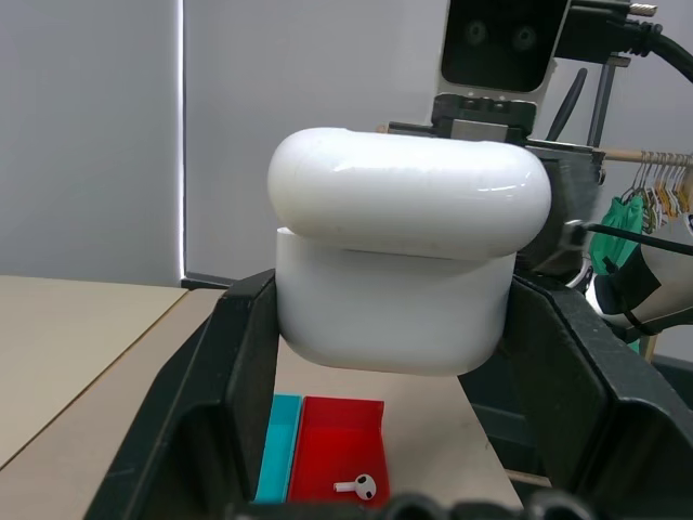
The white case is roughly 49 millimeters across.
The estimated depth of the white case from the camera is 79 millimeters.
